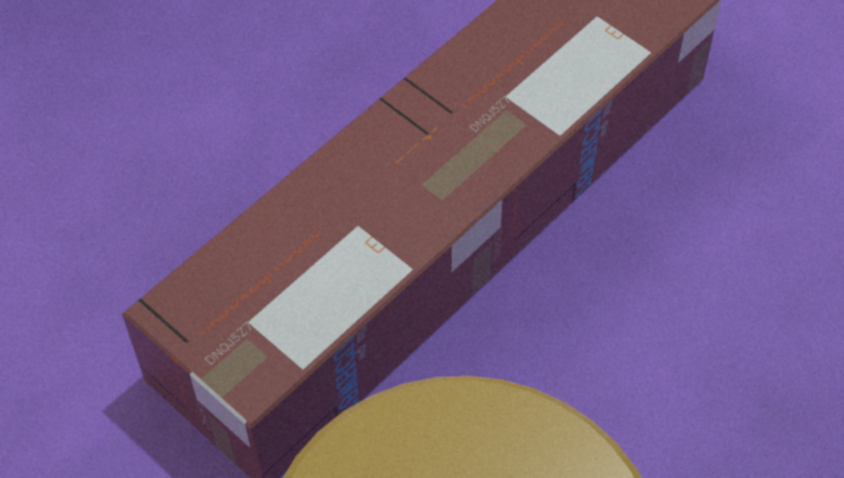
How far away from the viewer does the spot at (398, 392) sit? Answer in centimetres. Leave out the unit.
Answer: 30.0
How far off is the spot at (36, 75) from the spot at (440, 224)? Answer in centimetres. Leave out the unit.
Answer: 15.6
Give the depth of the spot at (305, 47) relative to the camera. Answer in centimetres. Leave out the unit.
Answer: 49.3
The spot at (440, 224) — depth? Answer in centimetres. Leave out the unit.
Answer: 41.0
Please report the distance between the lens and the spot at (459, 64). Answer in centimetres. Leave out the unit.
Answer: 43.9
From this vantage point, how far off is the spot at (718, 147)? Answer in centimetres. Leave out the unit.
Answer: 47.0
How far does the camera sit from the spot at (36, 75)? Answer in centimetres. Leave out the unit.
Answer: 48.8
